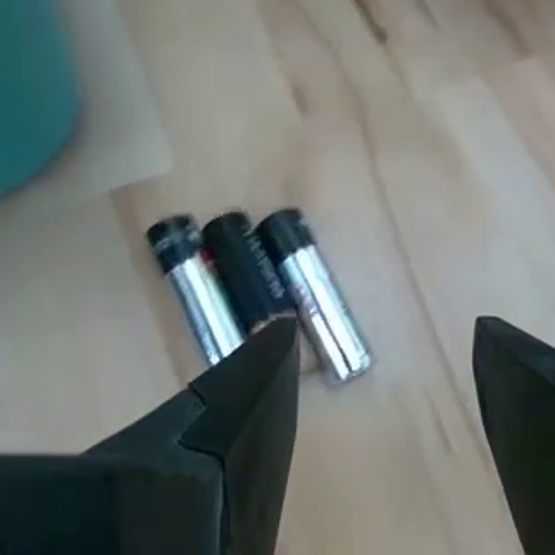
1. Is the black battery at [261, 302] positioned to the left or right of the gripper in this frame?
Left.
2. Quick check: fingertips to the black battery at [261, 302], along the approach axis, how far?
About 0.038 meters.
